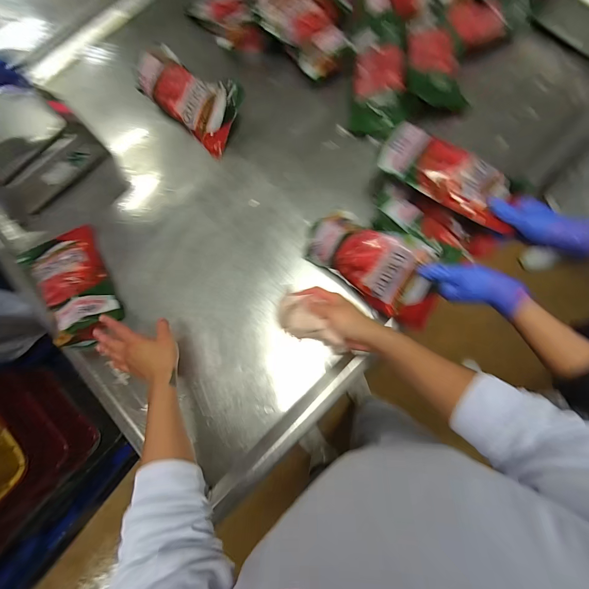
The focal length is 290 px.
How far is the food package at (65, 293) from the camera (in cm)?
62.0
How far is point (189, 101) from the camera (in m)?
0.63
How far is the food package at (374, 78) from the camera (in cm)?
66.2
